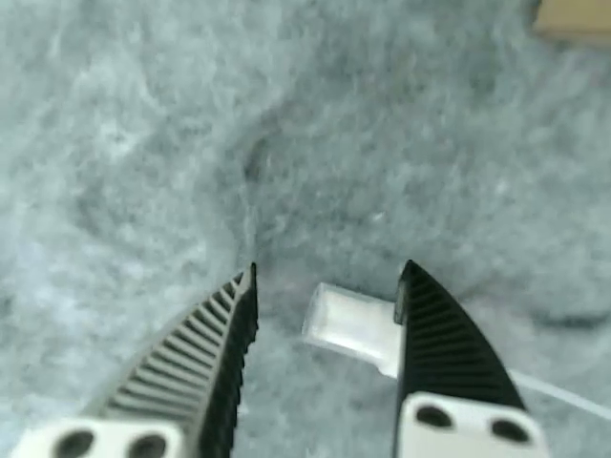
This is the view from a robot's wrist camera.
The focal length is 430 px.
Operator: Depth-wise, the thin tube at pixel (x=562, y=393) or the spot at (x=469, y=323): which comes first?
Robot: The spot at (x=469, y=323).
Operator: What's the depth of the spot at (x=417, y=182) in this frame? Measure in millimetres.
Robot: About 122 millimeters.
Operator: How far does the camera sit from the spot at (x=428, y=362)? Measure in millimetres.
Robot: About 91 millimeters.
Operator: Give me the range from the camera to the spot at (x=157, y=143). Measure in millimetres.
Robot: About 120 millimeters.
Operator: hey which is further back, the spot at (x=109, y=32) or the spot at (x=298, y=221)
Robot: The spot at (x=298, y=221).
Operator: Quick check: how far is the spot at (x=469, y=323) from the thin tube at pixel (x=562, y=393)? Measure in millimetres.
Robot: About 74 millimeters.
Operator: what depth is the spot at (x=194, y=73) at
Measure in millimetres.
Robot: About 112 millimeters.
